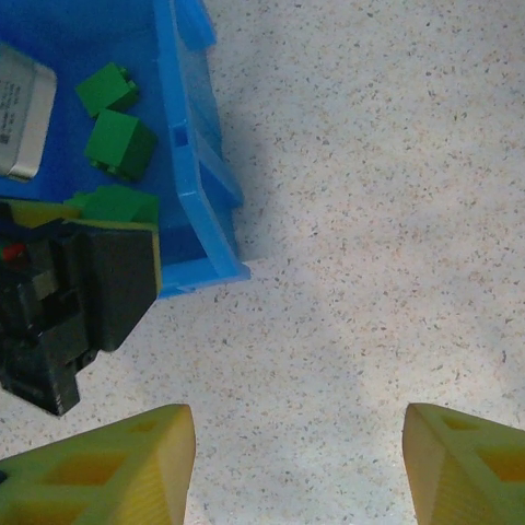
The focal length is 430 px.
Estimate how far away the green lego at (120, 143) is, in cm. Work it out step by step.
Physical size ~ 4.3 cm
Opposite edges: (109, 173), (132, 117)
Apparent size = sqrt((132 - 109)**2 + (173 - 117)**2) = 61 px
Distance from the camera = focal length * physical size / apparent size = 430 * 4.3 / 61 = 30.3 cm
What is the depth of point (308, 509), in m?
0.288
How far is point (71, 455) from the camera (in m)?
0.070
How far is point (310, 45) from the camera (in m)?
0.330
